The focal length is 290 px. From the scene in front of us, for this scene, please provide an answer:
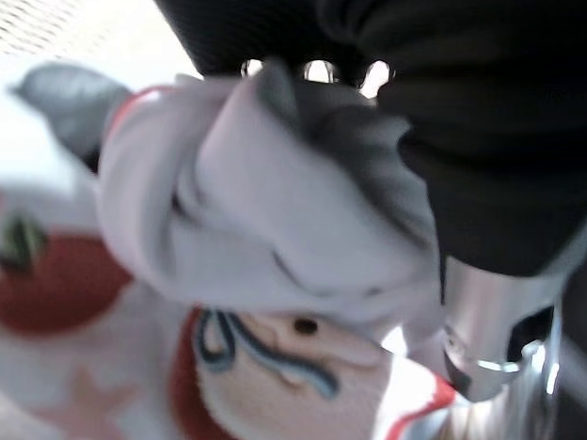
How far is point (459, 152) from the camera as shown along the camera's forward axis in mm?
60

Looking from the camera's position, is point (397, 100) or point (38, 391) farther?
point (38, 391)

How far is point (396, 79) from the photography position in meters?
0.063

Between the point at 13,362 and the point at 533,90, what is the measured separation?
18.1cm

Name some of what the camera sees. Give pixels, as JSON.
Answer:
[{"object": "white garment", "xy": [250, 276]}]

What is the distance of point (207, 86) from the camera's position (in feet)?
0.311

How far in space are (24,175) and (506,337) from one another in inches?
7.02

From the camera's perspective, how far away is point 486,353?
7.9cm

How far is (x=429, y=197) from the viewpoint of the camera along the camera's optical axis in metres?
0.071

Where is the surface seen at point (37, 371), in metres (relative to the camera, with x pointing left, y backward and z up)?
(0.102, -0.116, -0.060)

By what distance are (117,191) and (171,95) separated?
0.110 feet

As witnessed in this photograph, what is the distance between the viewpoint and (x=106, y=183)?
0.307 ft

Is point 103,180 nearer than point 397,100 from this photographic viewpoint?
No

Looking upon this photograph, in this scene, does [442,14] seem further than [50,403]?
No

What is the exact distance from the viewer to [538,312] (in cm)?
7.1

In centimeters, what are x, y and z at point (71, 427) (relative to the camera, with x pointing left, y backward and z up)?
(8.6, -11.3, -8.1)

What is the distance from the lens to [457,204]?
2.52 inches
